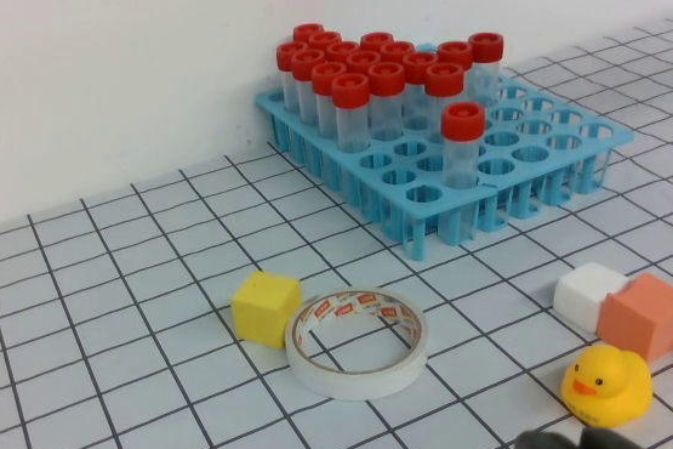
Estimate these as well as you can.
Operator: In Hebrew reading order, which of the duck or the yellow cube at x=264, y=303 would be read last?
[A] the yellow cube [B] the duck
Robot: A
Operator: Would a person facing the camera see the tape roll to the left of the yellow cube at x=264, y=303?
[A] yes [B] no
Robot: A
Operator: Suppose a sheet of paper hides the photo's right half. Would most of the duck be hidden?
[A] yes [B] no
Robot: A
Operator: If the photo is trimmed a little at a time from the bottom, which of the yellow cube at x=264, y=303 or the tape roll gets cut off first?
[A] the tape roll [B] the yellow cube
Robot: A
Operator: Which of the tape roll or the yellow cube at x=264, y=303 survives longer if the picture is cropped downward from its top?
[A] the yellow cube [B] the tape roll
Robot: B
